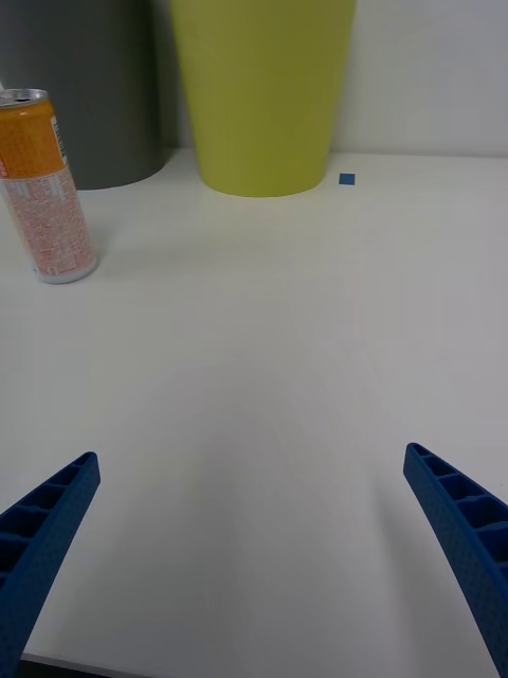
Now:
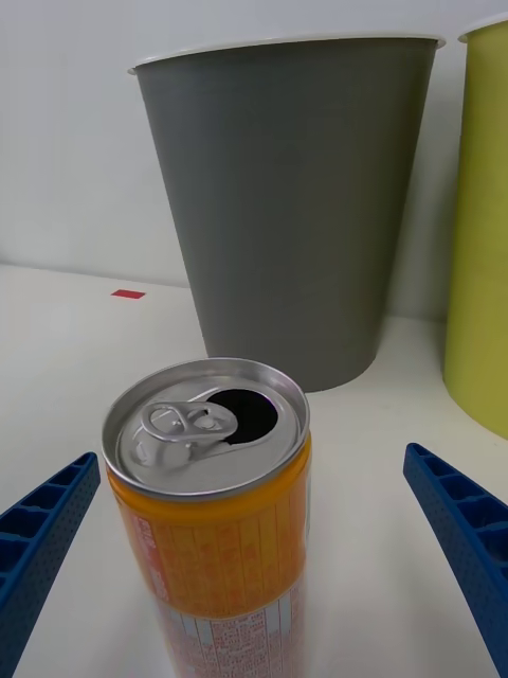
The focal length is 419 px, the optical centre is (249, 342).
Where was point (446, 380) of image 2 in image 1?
[197, 173]
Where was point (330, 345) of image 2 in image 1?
[118, 151]
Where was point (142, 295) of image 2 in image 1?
out of view
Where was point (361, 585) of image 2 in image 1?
[128, 244]
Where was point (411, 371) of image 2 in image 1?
[180, 173]
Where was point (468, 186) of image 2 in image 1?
[171, 32]
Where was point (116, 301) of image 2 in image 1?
out of view
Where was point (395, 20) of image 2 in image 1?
out of view
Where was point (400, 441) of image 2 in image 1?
[163, 200]
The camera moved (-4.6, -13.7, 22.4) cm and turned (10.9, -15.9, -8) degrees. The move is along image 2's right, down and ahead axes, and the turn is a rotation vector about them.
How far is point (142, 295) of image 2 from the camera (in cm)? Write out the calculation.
Same point in image 1: out of view, so can't triangulate
Depth ~ 52.8 cm
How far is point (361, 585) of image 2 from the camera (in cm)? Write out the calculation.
Same point in image 1: (128, 244)
Lens distortion: small
With the camera's turn undone = (128, 244) rotated by (-10.9, 15.9, 8) degrees = (257, 321)
Parallax in y = 321 - 585 = -264 px
Pixels from centre = 321 - 342 = -21 px
Depth = (focal length * move down - pixels from centre * move ahead) / parallax = (419 * (-13.7) - (-21) * 22.4) / (-264) = (-5740.3 - (-470.4)) / (-264) = -5269.9 / (-264) = 20.0 cm
